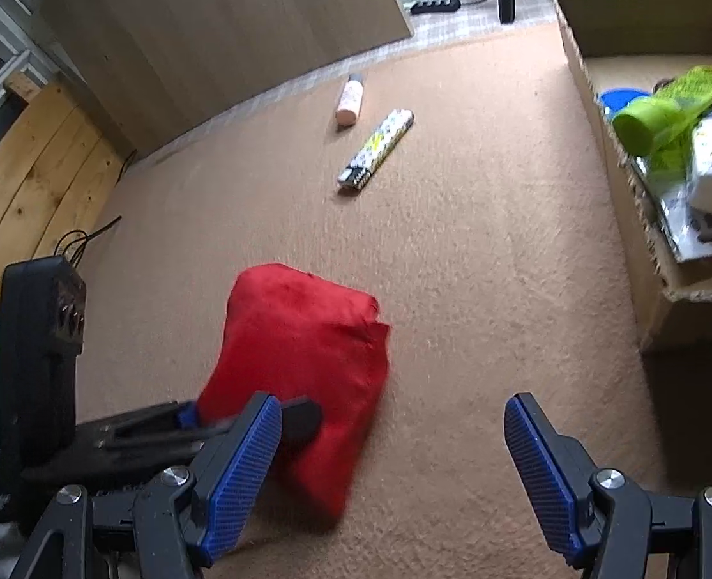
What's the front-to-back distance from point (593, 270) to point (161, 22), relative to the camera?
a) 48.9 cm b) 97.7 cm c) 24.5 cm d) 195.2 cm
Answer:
c)
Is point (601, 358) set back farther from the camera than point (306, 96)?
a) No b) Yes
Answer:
a)
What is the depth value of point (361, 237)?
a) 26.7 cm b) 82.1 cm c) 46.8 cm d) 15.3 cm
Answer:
a)
